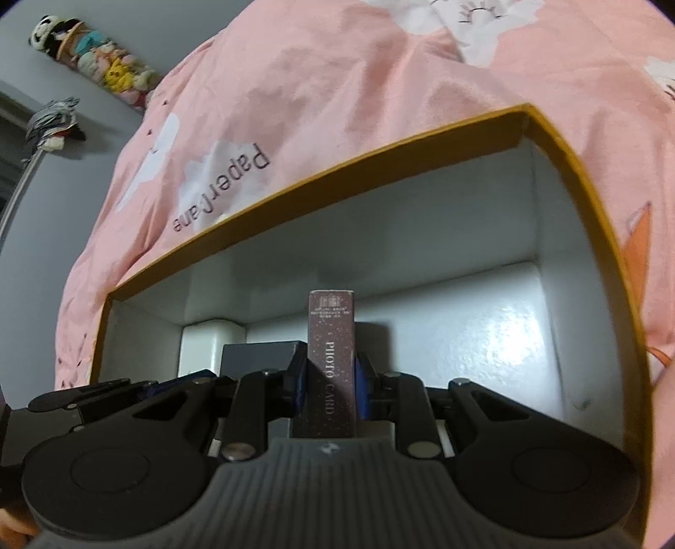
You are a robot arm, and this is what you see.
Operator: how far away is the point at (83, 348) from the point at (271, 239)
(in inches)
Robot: 18
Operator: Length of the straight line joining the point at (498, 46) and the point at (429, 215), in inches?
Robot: 8
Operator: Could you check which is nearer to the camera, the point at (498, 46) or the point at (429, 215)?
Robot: point at (429, 215)
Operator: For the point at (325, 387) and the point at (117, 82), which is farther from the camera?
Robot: point at (117, 82)
